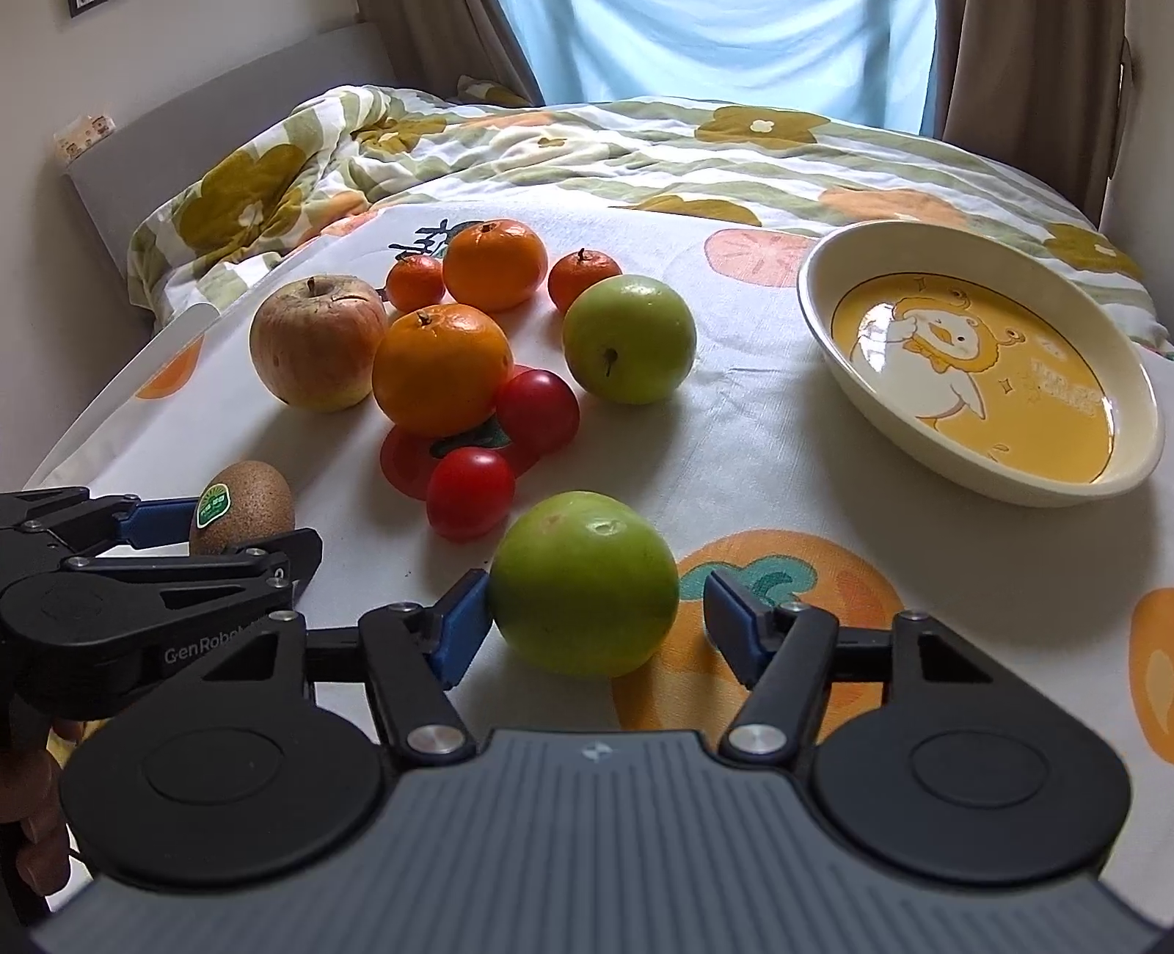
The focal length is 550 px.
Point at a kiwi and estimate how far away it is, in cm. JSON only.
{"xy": [250, 499], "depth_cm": 17.6}
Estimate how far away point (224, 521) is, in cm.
16.9
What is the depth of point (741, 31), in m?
1.144
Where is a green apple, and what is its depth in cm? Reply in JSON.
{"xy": [584, 584], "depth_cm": 11.8}
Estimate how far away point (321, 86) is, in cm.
116.5
